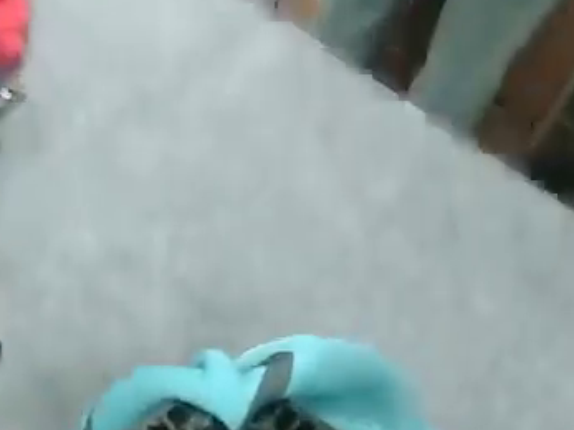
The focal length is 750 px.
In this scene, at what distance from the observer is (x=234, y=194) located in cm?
46.9

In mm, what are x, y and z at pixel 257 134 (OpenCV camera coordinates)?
(-19, -52, 497)

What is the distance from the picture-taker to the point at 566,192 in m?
1.47

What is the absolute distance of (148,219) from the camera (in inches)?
17.73

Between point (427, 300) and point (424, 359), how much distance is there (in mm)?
39

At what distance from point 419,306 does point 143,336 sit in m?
0.16

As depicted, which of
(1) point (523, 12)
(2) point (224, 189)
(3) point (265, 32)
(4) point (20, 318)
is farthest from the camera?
(1) point (523, 12)

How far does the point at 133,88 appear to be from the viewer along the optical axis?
0.50 metres

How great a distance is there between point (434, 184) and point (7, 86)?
0.924ft

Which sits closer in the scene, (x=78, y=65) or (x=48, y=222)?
(x=48, y=222)

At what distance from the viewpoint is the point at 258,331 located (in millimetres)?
420

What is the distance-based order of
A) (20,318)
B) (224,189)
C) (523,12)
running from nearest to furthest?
(20,318) → (224,189) → (523,12)

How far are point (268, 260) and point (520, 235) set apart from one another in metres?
0.16

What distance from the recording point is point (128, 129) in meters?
0.48

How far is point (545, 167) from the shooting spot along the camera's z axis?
1494 millimetres

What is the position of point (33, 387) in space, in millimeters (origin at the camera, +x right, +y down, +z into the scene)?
(-131, 90, 385)

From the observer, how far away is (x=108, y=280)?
16.73 inches

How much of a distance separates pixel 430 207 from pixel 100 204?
207 mm

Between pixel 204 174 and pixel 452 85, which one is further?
pixel 452 85

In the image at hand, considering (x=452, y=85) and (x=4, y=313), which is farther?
(x=452, y=85)

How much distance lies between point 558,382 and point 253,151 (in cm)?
23.3

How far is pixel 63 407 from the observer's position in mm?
381

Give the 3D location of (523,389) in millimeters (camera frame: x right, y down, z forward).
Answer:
(135, 99, 423)
